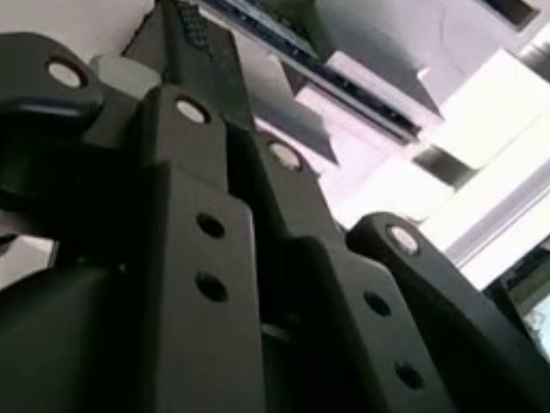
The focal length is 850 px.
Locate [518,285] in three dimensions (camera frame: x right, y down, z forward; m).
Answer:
(0.360, 0.114, 1.384)

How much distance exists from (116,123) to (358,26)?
0.348ft

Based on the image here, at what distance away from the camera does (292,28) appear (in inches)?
7.94

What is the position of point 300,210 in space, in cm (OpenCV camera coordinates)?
(0.3, 0.0, 12.0)

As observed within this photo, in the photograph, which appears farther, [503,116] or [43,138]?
[503,116]

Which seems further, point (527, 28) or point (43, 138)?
point (527, 28)

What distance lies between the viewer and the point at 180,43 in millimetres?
148

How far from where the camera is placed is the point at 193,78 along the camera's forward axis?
0.139m

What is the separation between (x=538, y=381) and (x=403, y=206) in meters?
0.149

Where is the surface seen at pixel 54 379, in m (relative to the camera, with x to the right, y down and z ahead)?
(-0.020, 0.015, 0.075)

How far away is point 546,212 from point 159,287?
0.685ft

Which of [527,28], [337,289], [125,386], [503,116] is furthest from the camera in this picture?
[503,116]

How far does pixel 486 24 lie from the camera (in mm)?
191

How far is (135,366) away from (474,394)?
0.175ft

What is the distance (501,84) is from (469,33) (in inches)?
0.97

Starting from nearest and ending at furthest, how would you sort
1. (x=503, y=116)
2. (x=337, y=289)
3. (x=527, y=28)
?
(x=337, y=289)
(x=527, y=28)
(x=503, y=116)

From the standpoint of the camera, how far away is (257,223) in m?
0.117

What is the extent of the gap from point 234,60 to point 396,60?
72 mm

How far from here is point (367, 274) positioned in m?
0.107

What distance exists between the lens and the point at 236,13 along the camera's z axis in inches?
7.17

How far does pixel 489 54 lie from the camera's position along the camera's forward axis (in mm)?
225

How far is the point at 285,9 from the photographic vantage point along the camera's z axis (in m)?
0.205
